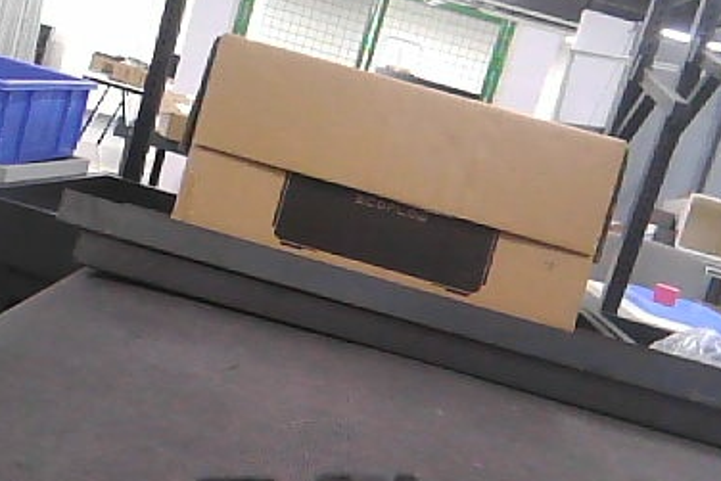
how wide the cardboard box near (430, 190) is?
0.7 ft
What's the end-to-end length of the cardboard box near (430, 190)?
1.5 ft
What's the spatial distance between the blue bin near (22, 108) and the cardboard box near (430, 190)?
3.0 ft
